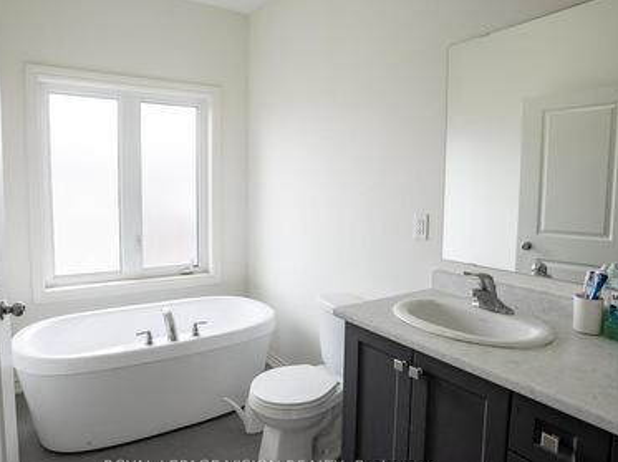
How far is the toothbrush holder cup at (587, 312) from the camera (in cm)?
125.0
